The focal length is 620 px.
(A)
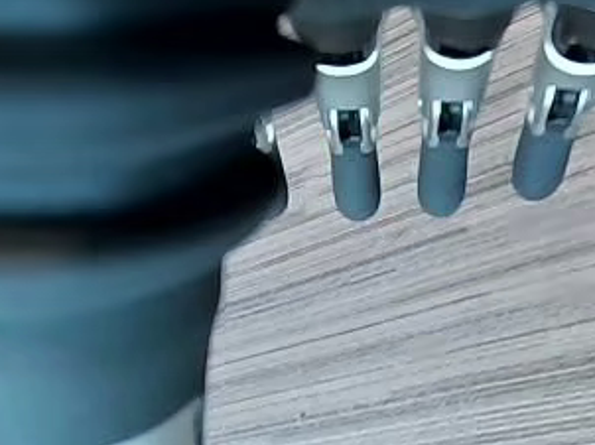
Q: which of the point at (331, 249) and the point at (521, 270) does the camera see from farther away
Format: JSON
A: {"value": "point at (331, 249)"}
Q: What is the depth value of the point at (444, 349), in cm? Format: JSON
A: {"value_cm": 69.9}
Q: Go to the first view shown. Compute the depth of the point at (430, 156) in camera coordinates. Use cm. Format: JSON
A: {"value_cm": 17.0}
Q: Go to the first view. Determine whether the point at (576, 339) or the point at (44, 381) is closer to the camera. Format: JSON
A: {"value": "point at (44, 381)"}
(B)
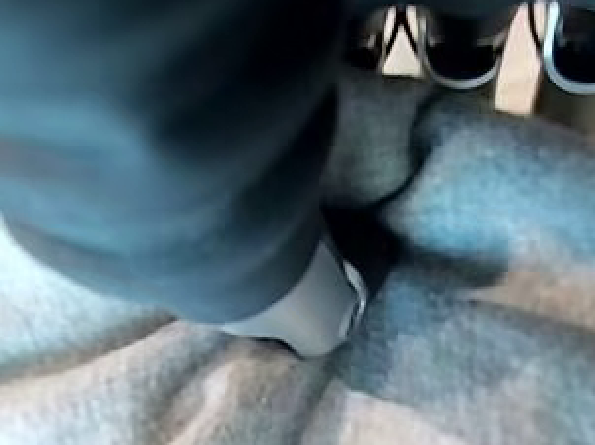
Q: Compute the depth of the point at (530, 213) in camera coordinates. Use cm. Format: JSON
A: {"value_cm": 9.7}
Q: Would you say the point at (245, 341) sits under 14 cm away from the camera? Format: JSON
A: {"value": true}
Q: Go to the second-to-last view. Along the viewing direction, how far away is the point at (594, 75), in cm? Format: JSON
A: {"value_cm": 12.8}
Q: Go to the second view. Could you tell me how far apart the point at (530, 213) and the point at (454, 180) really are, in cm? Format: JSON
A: {"value_cm": 1.3}
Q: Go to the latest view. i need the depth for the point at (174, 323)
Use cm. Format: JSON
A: {"value_cm": 9.3}
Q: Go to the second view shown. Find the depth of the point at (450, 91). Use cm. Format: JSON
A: {"value_cm": 10.4}
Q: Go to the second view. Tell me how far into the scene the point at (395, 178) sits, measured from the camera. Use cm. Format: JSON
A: {"value_cm": 10.3}
